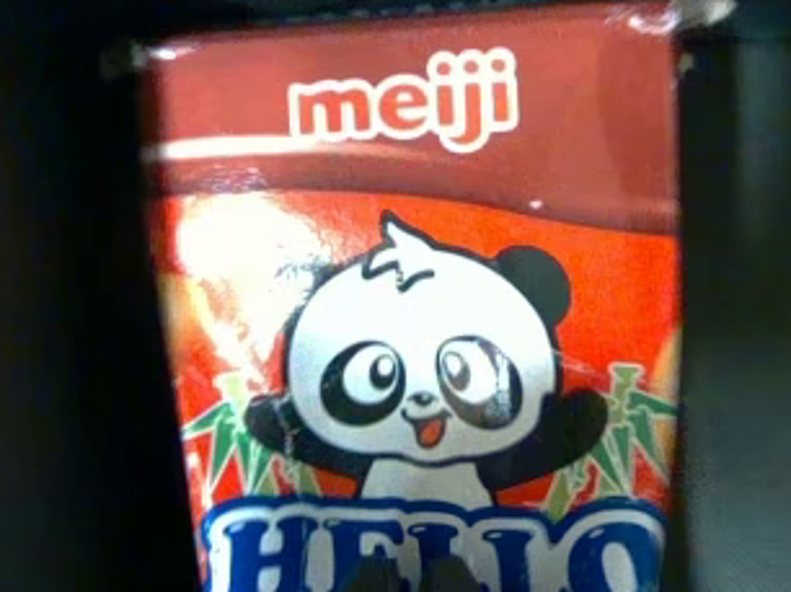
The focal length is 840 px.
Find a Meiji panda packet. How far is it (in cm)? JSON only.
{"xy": [417, 210], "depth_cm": 8.6}
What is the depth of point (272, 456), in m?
0.089
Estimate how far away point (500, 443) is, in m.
0.089
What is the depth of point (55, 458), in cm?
9.2
